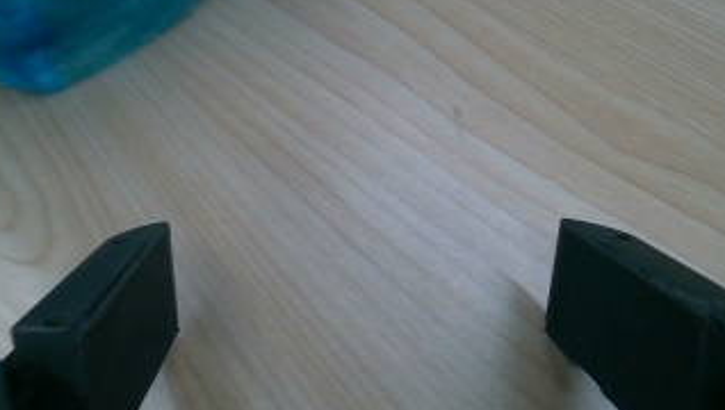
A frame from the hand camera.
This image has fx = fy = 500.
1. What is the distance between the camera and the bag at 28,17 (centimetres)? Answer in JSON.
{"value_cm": 12.2}
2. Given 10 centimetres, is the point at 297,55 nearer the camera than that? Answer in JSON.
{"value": false}
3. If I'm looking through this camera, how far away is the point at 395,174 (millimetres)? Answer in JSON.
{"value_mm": 125}
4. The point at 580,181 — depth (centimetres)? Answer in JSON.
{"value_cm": 12.6}
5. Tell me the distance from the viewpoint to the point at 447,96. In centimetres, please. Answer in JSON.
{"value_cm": 13.8}
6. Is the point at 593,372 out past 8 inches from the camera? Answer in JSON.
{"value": false}
